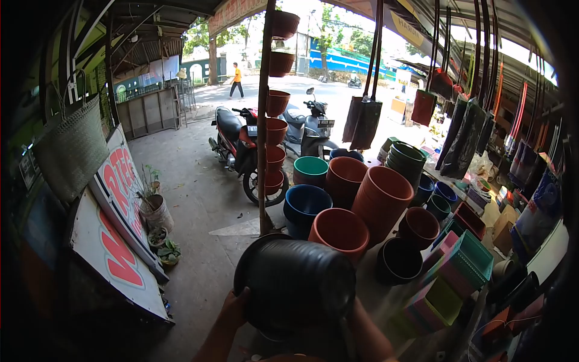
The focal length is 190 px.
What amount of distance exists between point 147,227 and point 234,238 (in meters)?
0.99

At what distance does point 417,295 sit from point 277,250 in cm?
89.5

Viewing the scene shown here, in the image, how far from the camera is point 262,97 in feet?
2.92

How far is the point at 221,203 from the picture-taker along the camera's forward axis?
214.7cm

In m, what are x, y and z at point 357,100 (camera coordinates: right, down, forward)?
(0.331, -0.412, 0.813)

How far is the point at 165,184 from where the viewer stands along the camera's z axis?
2.28m

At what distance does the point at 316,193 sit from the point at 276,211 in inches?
18.50

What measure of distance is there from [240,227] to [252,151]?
80.7 cm

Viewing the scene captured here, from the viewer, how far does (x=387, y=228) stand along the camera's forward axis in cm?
99.5

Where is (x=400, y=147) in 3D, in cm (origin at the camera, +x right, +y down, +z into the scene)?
(76.2, -24.8, 111.9)

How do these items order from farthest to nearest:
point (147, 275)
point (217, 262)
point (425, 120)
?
1. point (217, 262)
2. point (425, 120)
3. point (147, 275)

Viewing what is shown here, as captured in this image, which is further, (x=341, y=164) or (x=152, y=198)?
(x=152, y=198)

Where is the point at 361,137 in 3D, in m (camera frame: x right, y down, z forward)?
(0.374, -0.243, 0.920)

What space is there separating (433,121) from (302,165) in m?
5.61

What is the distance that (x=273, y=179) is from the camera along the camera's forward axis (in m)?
1.22

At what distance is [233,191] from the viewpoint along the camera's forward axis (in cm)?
236.8

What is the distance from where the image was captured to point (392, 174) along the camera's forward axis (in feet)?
3.21

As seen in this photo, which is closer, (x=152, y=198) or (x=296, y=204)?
(x=296, y=204)

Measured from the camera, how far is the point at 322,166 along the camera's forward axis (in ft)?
4.35

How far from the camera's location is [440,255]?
812mm

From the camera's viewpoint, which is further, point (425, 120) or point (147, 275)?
point (425, 120)

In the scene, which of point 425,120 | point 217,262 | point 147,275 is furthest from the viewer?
point 217,262

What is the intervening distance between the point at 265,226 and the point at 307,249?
1142 mm
